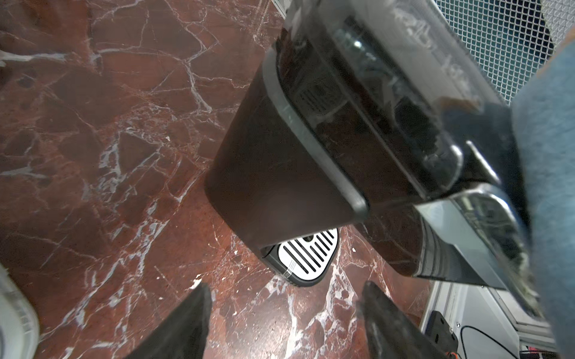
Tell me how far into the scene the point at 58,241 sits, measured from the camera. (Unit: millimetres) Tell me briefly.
Relative to the camera, the point at 58,241 sits at a depth of 182 millimetres.
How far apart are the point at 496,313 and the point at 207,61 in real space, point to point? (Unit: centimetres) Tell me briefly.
The real-world distance between the point at 496,313 and the point at 207,61 is approximately 80.1 centimetres.
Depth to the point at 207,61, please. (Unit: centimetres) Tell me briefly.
The point at 207,61 has a depth from the camera of 31.6 centimetres.
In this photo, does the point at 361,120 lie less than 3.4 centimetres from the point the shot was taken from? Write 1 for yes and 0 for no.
0
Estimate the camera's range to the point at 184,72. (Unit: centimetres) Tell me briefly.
Relative to the camera, the point at 184,72 sits at a depth of 29.1 centimetres.
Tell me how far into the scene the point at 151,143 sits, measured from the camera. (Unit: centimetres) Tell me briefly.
The depth of the point at 151,143 is 24.3 centimetres.
